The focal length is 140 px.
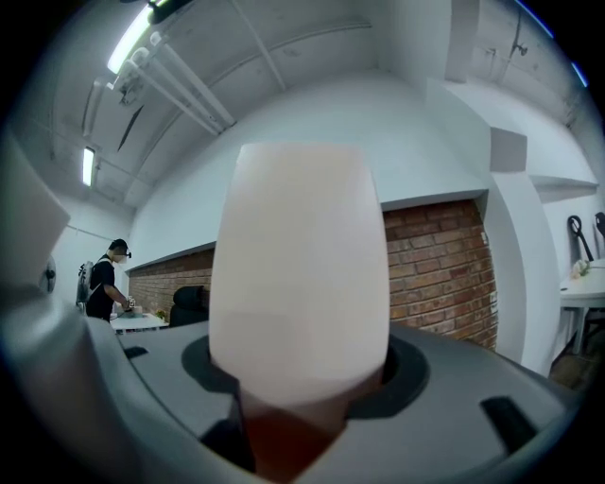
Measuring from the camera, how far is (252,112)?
1171mm

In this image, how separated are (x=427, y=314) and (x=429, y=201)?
20.07 inches

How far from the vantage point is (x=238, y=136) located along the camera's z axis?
1.081m

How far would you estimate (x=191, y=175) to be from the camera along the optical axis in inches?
48.61

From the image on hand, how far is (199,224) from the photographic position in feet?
3.002

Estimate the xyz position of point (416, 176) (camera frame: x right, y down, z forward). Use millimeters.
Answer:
(501, -292, 504)

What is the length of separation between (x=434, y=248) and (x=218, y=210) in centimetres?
125.6

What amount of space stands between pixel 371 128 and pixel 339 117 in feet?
0.786

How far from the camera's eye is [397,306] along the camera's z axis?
21.21 inches

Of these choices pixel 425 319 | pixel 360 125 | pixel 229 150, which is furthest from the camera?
pixel 229 150

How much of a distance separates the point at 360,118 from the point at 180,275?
6.267 feet

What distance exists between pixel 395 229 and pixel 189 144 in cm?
274.8

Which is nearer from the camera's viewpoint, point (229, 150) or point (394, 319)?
point (394, 319)

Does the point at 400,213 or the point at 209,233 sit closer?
the point at 400,213

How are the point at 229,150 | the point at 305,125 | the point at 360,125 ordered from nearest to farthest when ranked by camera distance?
the point at 360,125, the point at 305,125, the point at 229,150

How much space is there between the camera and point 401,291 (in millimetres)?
548

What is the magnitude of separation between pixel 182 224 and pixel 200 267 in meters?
0.424

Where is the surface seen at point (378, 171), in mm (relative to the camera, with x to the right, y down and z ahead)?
(340, -320, 566)

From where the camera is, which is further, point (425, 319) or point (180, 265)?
point (180, 265)

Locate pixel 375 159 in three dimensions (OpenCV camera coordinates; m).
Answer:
(0.346, -0.397, 0.586)

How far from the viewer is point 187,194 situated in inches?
44.81

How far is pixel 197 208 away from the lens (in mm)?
987

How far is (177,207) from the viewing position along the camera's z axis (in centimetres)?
116.6
